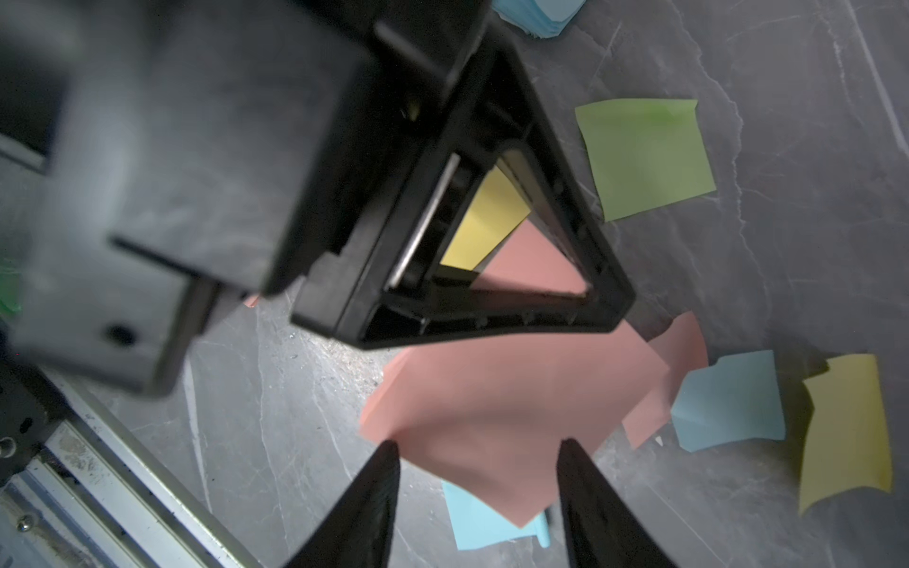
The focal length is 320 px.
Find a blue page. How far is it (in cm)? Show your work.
Position in the image: (727, 407)
Opposite edges: (671, 409), (778, 394)
Span in the image = sqrt((778 - 671)**2 + (409 - 394)**2) = 108 px
Physical span ~ 6.9 cm
Distance = focal length * physical span / span in the image = 320 * 6.9 / 108 = 20.4 cm
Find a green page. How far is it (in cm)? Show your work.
Position in the image: (642, 135)
Opposite edges: (590, 165), (700, 134)
Span in the image = sqrt((700 - 590)**2 + (165 - 134)**2) = 114 px
Physical span ~ 7.3 cm
Distance = focal length * physical span / span in the image = 320 * 7.3 / 114 = 20.5 cm
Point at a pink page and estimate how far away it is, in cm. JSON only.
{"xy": [680, 346], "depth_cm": 19.9}
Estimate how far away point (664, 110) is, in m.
0.209
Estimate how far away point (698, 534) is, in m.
0.201
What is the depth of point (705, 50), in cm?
21.0
